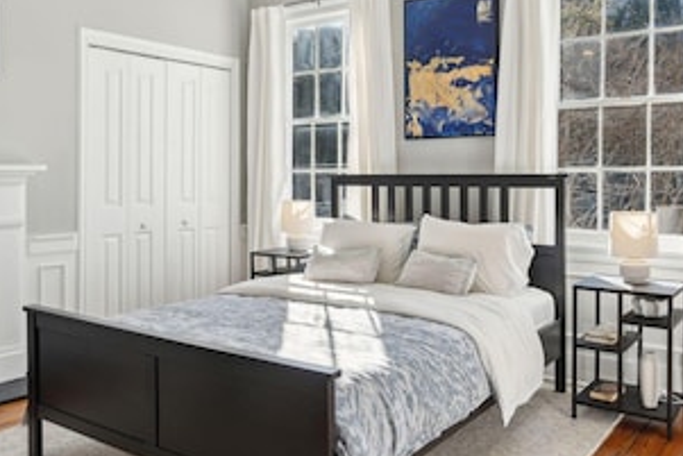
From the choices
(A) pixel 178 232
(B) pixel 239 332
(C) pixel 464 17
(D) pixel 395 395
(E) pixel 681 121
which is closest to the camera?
(D) pixel 395 395

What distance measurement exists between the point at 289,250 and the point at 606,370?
2.29 m

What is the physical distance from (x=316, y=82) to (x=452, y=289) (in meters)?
2.45

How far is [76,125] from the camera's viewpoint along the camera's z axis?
4.69 m

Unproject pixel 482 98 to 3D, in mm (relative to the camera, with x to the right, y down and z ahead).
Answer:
(918, -843, 4393)

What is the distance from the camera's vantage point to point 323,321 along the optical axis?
3216 mm

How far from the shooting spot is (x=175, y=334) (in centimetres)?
278

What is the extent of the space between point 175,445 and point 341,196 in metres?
2.67

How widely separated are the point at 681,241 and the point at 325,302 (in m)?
2.00

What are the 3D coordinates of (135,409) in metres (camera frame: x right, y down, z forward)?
(-0.79, 0.70, 2.78)

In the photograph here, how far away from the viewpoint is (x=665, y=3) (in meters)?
3.76

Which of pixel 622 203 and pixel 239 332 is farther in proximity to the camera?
pixel 622 203

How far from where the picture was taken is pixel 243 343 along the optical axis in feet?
9.35

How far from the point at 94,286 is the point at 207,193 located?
1198 mm

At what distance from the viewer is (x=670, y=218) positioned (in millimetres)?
3791

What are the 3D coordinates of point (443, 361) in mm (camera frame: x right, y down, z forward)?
(414, 528, 2783)

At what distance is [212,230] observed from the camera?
5.69 metres

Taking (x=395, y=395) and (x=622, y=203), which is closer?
(x=395, y=395)

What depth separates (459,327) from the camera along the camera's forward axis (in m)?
3.06

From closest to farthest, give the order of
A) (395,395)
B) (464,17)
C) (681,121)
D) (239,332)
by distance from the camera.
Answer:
(395,395) < (239,332) < (681,121) < (464,17)

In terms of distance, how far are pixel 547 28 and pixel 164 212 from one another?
3054mm

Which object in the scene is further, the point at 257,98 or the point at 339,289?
the point at 257,98

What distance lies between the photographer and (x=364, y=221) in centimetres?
471
